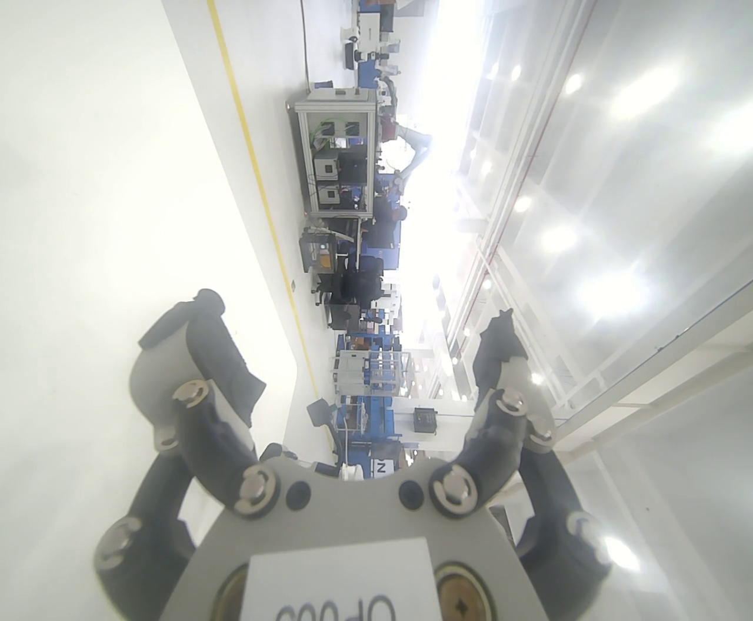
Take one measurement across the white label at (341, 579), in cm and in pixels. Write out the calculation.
Physical size ≈ 4.0 cm
Opposite edges: (245, 579), (434, 579)
Size in pixels = 434 − 245 = 189 px
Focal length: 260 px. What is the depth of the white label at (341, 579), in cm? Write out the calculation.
Depth = focal length × physical size ÷ size in pixels = 260 × 4.0 ÷ 189 = 5.5 cm
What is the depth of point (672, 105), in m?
2.664
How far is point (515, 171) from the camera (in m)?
5.249
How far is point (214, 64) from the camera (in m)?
1.461
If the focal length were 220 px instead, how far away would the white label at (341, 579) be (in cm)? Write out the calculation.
Depth = focal length × physical size ÷ size in pixels = 220 × 4.0 ÷ 189 = 4.7 cm
